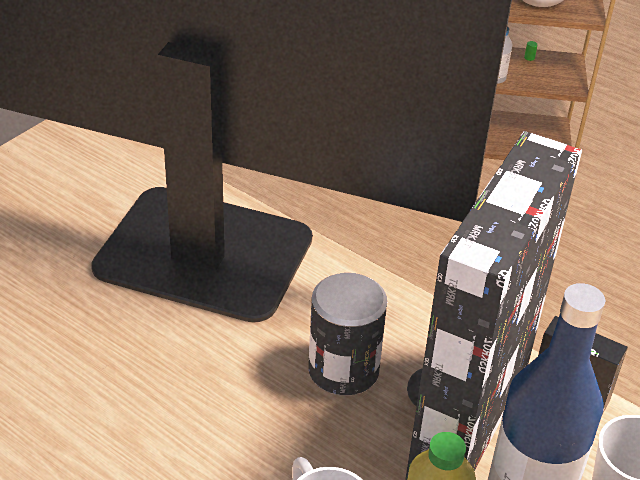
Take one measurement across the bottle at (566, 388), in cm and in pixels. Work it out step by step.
Actual span ≈ 6.9 cm
Edge pixels: (515, 376), (601, 397)
Span in pixels = √((601 - 515)² + (397 - 376)²) = 89 px
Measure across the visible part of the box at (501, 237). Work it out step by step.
Actual span ≈ 27.2 cm
Edge pixels: (453, 432), (528, 132)
Span in pixels = √((528 - 453)² + (432 - 132)²) = 309 px
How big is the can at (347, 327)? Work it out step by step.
Actual span ≈ 12.5 cm
Edge pixels: (344, 395), (350, 273)
Span in pixels = √((350 - 344)² + (395 - 273)²) = 122 px
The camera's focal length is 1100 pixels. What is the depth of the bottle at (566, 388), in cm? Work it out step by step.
Distance from the camera = focal length × actual span / span in pixels = 1100 × 6.9 / 89 = 85.3 cm
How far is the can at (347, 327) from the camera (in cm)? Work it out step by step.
Distance from the camera = focal length × actual span / span in pixels = 1100 × 12.5 / 122 = 112.7 cm
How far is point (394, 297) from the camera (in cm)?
123.5
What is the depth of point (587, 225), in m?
2.69
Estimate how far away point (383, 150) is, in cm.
109.0
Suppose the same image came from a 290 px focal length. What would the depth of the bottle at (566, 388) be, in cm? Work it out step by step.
Distance from the camera = focal length × actual span / span in pixels = 290 × 6.9 / 89 = 22.5 cm
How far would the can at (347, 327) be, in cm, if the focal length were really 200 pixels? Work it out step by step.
Distance from the camera = focal length × actual span / span in pixels = 200 × 12.5 / 122 = 20.5 cm
